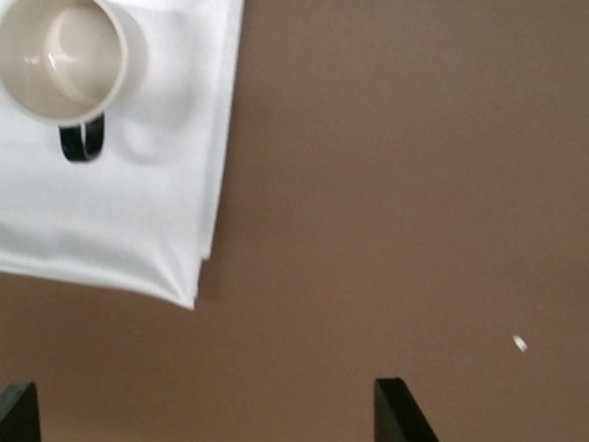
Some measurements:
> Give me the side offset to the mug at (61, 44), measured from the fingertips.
left: 135 mm
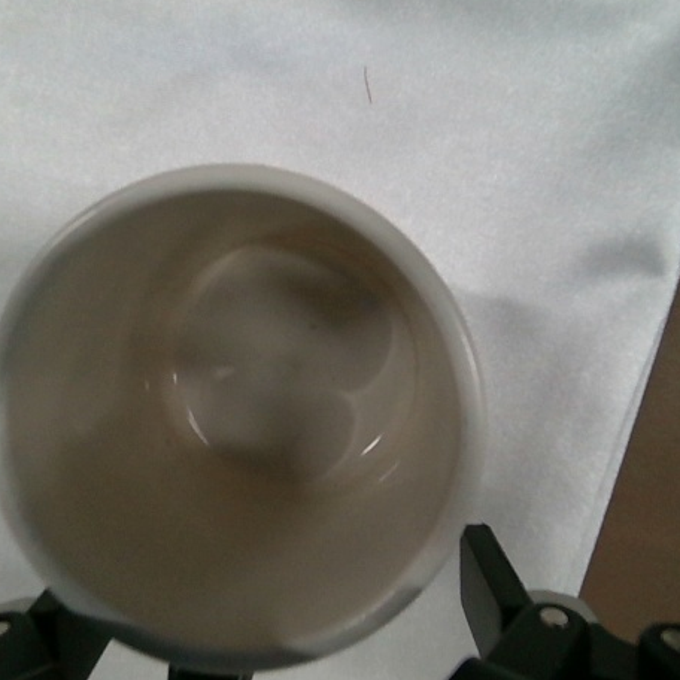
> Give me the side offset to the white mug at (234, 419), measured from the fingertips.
left: 21 mm
